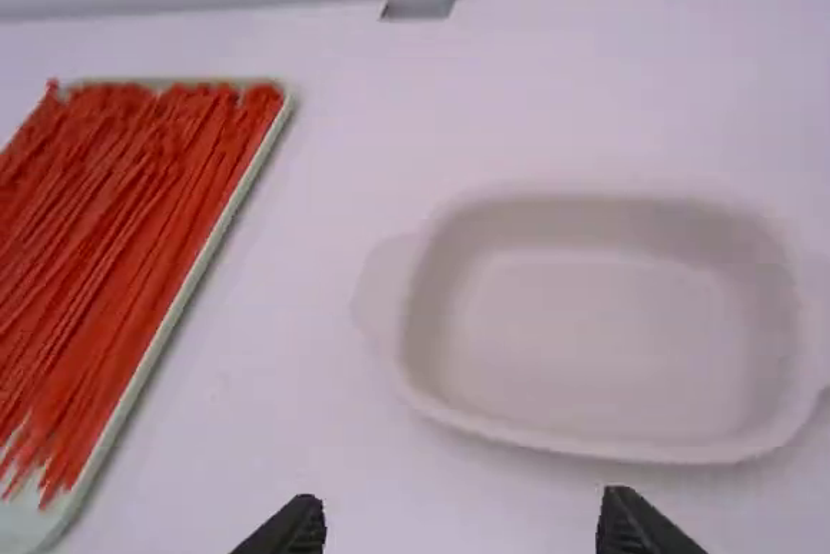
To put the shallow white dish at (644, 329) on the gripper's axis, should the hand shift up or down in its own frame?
Down.
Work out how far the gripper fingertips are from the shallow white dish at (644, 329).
0.226 meters.
